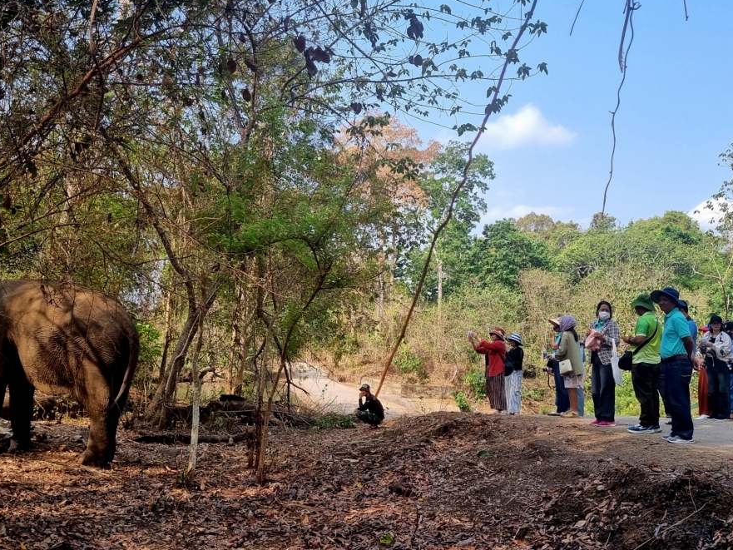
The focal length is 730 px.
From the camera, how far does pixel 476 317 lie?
1124 inches

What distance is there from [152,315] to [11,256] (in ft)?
20.9

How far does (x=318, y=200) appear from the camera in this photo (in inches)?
444

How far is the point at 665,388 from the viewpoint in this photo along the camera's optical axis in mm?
8367

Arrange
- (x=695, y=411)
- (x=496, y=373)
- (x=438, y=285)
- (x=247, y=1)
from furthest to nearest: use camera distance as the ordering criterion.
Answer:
1. (x=438, y=285)
2. (x=695, y=411)
3. (x=496, y=373)
4. (x=247, y=1)

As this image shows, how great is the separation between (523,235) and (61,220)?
3079cm

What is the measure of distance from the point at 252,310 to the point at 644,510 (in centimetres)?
574

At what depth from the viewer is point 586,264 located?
118 feet

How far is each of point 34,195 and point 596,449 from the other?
6289 millimetres

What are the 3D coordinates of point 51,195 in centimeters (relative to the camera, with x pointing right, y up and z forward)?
(-243, 61, 548)

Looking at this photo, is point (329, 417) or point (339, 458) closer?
point (339, 458)

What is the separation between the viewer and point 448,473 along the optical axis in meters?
8.62

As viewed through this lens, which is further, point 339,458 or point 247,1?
point 339,458

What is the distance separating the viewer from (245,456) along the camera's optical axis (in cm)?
998

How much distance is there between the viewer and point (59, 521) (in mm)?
5803

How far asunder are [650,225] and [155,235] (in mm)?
38692

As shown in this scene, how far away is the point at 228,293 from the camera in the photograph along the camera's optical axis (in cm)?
1118

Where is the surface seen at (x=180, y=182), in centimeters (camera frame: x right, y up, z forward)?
(-179, 89, 690)

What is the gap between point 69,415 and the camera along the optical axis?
11.9 metres

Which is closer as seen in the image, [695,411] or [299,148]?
[299,148]

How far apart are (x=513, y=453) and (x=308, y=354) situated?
36.0 ft

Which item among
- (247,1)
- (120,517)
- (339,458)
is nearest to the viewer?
(247,1)

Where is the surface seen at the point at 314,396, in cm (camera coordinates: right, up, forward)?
(-145, -334, 1998)
